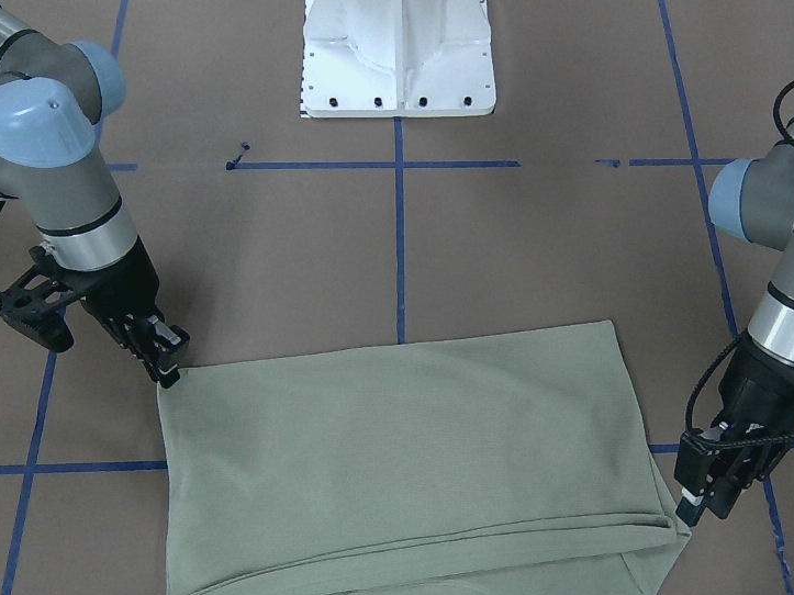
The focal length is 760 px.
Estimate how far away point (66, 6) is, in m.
1.085
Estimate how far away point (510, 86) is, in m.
1.063
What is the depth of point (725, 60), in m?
1.107
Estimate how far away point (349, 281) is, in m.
0.922
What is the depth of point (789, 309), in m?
0.587
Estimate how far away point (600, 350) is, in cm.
87.1
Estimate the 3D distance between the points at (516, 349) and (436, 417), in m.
0.127
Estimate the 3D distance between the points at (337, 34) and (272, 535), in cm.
68.5
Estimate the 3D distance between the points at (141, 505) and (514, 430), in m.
0.405
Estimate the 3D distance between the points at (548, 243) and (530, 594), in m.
0.430
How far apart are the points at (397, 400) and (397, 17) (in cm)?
48.2
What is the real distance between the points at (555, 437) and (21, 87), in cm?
58.8
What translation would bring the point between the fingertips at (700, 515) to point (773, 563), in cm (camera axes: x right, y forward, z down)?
10.8, 9.4, 7.1
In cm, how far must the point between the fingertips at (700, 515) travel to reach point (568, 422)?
17.5
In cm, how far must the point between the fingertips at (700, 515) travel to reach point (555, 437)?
17.6
